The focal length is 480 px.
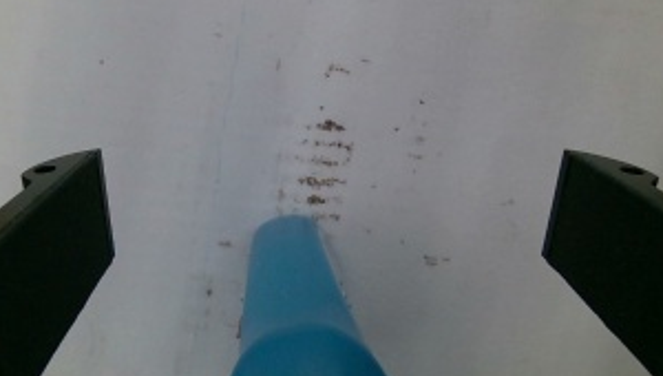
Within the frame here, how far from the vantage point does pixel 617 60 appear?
0.983 ft

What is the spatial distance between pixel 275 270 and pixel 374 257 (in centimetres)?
11.4

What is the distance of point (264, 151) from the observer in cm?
28.3

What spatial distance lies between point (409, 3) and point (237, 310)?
0.211 m

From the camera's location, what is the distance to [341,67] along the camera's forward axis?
0.281 metres

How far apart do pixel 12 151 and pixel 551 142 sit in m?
0.323

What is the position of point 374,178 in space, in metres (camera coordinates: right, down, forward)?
(0.025, -0.006, 0.293)

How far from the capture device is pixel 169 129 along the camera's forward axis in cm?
27.4

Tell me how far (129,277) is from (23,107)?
0.389ft

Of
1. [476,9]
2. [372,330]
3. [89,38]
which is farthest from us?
[372,330]

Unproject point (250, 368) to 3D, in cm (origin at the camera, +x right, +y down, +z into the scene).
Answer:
(-2.3, 5.1, 13.8)

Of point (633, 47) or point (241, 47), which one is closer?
point (241, 47)

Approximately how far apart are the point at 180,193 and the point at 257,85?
0.079 metres

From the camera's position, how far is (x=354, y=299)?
30.3cm

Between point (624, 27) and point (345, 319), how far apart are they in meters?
0.260

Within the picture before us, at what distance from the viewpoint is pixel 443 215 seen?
0.301 metres

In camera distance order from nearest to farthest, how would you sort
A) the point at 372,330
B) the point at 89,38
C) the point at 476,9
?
1. the point at 89,38
2. the point at 476,9
3. the point at 372,330

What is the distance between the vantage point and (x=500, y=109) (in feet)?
0.970

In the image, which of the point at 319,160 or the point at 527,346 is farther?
the point at 527,346

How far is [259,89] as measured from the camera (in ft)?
0.910

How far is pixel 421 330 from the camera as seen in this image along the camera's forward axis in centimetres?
31.1

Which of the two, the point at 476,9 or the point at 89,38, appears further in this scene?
the point at 476,9

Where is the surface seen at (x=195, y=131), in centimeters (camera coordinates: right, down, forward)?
(-8.1, -3.3, 27.6)
